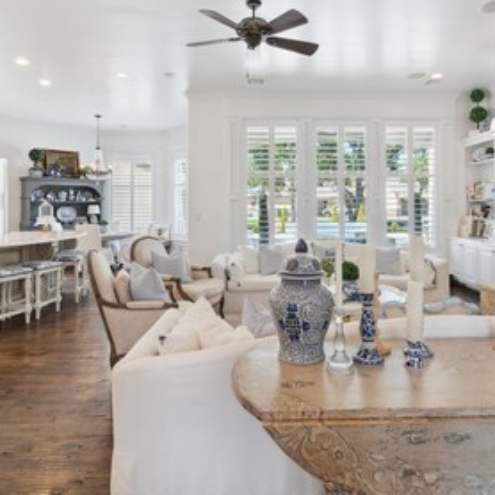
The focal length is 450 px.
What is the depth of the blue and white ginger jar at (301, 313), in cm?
149.6
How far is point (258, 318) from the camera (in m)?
2.305
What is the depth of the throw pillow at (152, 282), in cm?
335.9
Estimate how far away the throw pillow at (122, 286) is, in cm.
335.0
